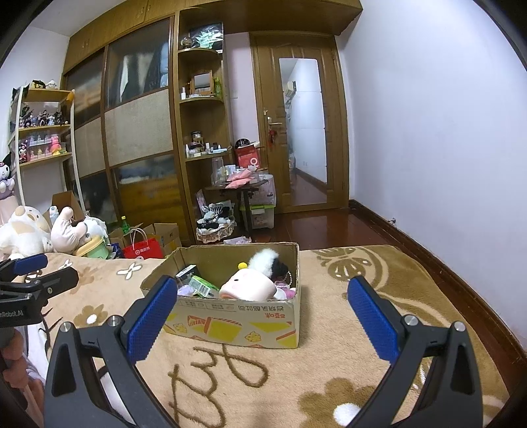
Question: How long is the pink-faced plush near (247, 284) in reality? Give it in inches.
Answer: My estimate is 2.6 inches.

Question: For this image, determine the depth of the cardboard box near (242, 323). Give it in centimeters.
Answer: The camera is 24.7 centimeters from the cardboard box near (242, 323).

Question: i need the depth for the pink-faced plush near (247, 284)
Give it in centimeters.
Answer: The camera is 25.4 centimeters from the pink-faced plush near (247, 284).

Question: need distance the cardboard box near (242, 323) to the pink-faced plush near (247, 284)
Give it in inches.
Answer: approx 2.2 inches

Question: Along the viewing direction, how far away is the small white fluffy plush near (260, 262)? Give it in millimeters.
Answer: Depth: 330 millimeters.

